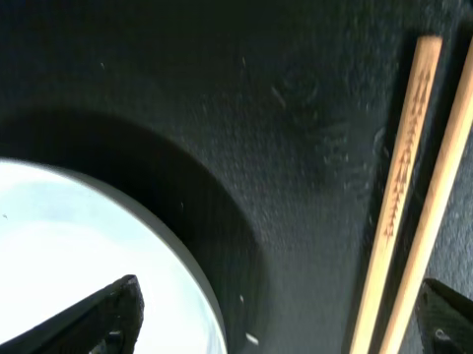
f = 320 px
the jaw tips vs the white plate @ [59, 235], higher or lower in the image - lower
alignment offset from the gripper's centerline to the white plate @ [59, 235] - 108 millimetres left and 22 millimetres down
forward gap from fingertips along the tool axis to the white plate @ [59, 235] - 60 millimetres
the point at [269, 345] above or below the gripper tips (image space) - below
